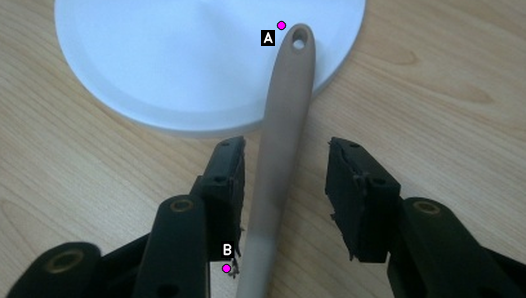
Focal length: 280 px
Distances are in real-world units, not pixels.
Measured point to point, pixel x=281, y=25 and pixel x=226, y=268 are 0.152 m apart.
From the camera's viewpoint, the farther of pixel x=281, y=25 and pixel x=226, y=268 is pixel x=281, y=25.
